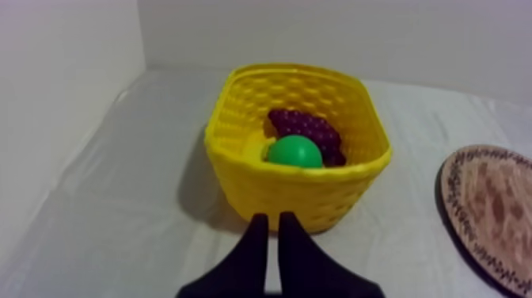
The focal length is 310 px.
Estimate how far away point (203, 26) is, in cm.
62.2
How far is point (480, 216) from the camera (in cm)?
31.8
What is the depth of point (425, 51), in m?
0.59
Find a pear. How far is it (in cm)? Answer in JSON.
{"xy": [294, 150], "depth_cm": 36.0}
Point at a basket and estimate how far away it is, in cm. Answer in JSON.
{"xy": [302, 194], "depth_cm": 27.8}
